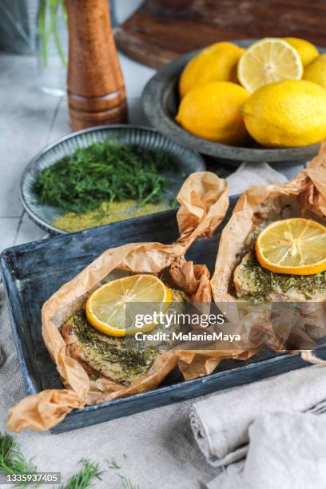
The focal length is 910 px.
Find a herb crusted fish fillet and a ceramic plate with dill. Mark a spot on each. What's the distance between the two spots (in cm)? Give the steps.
Herb crusted fish fillet: at (113, 347), depth: about 63.5 cm
Ceramic plate with dill: at (105, 178), depth: about 82.2 cm
Gap across the image: about 13.3 cm
Depth gap = 82.2 - 63.5 = 18.7 cm
Total distance = sqrt(gap across the image^2 + depth gap^2) = sqrt(13.3^2 + 18.7^2) = 22.9 cm
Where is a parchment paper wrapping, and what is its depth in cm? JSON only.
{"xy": [108, 268], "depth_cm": 65.7}
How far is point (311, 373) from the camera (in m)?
0.61
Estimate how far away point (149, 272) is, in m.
0.68
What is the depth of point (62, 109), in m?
0.99
